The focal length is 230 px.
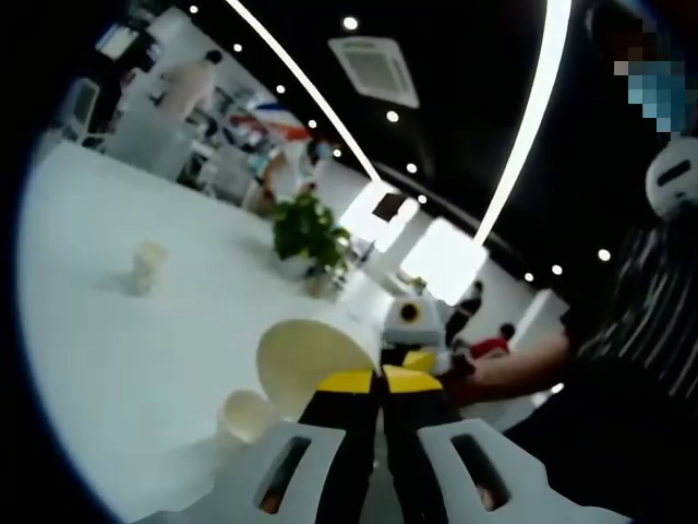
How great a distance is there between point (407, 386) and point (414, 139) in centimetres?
407.3

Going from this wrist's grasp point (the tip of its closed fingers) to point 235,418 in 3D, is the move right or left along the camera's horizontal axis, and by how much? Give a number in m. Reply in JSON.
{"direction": "left", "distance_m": 0.129}

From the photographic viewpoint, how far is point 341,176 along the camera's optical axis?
6.228 m

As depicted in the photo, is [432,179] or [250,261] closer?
[250,261]

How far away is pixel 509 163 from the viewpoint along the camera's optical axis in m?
2.048

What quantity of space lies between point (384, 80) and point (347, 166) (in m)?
4.567

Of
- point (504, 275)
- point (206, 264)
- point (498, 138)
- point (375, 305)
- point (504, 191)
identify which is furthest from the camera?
point (504, 275)

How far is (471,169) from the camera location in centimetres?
316.6

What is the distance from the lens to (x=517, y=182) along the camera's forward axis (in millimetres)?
2671

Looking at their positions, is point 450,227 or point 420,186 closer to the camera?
point 420,186

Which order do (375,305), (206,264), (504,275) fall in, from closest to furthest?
1. (206,264)
2. (375,305)
3. (504,275)

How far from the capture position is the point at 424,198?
17.624 ft

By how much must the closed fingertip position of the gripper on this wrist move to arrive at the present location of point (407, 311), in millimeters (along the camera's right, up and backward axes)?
(46, -3, -163)

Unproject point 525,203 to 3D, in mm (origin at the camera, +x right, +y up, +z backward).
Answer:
(2355, 1008, -2940)

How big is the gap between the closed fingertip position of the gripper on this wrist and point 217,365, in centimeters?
32.8

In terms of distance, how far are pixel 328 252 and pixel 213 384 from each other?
63.8 cm

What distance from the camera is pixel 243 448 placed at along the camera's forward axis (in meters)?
0.145

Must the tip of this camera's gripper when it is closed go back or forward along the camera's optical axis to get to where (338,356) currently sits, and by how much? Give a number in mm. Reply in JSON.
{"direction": "back", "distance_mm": 22}

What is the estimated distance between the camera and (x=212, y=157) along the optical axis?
1.885 m

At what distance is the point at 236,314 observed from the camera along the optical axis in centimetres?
44.9

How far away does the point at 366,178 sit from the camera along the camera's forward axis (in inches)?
238.35

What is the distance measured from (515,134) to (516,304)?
405.3 cm

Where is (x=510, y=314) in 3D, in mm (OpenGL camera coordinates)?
(3233, -1081, -4692)

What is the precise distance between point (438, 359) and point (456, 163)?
3757 mm

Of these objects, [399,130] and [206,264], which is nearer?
[206,264]

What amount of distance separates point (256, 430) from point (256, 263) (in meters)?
0.693

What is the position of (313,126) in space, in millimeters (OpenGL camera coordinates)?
(-1554, 3720, -5102)
